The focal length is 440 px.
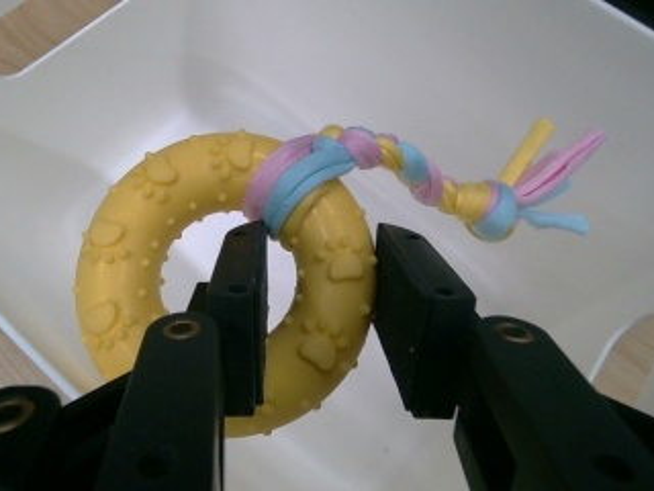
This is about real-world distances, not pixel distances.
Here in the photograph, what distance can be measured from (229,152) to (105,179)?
17.7 centimetres

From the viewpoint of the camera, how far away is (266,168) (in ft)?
0.34

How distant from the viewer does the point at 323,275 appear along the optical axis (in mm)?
98

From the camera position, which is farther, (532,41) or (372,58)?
(372,58)

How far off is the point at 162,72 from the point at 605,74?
20.9 cm

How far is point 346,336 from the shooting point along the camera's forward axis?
96mm

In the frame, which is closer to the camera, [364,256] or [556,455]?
[556,455]

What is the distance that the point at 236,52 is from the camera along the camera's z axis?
0.26 meters

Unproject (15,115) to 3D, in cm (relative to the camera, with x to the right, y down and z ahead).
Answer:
(-13.8, -5.8, 18.3)

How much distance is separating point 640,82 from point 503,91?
46 millimetres

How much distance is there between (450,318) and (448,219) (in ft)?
0.66

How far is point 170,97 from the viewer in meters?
0.26

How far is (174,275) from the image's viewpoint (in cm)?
24.4

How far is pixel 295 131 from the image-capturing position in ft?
0.91

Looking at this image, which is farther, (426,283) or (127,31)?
(127,31)

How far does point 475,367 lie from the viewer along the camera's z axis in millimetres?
73

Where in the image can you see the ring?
(150,254)

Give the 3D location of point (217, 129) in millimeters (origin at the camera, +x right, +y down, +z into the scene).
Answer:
(-69, -73, 274)
